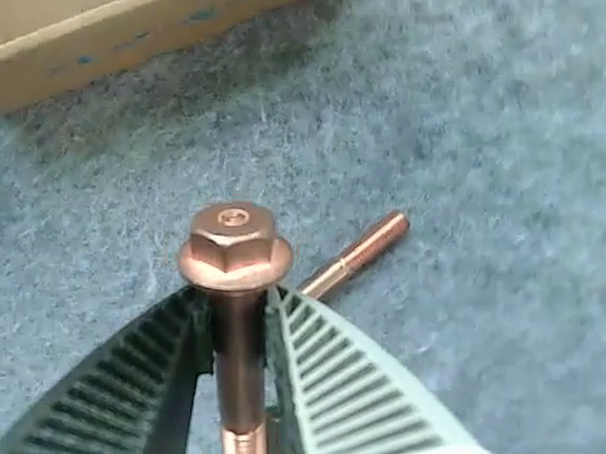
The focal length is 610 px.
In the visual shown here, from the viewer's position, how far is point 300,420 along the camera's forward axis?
9.1 centimetres

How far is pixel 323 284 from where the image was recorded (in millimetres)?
227

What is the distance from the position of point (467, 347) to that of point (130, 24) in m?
0.166

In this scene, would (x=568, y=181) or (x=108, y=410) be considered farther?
(x=568, y=181)

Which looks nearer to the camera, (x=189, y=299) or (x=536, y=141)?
(x=189, y=299)

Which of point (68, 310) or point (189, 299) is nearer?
point (189, 299)

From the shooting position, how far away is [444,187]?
9.22 inches

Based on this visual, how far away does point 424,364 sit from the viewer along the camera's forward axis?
0.234m

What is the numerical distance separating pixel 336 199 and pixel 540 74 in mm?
88

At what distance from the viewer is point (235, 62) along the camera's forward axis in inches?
9.16

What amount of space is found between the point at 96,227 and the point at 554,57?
0.185 meters

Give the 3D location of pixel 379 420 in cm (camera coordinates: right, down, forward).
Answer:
(1.1, 2.8, 9.0)

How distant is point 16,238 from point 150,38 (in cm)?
9.4

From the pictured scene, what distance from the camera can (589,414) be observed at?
23.5 cm

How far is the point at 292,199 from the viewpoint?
23.4 centimetres

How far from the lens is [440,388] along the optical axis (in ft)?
0.768

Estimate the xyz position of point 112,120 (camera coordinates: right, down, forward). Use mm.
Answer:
(-74, -41, 233)
